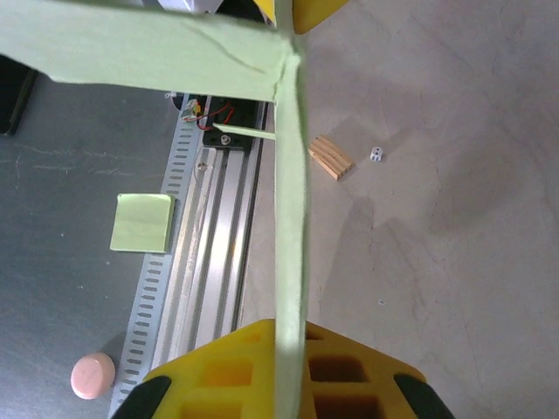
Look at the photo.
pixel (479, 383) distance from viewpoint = 35.8cm
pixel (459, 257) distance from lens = 39.9cm
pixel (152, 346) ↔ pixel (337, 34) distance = 50.8cm
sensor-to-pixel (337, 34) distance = 51.9cm
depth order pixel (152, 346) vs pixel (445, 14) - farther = pixel (445, 14)
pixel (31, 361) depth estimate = 42.9cm
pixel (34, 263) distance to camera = 47.1cm
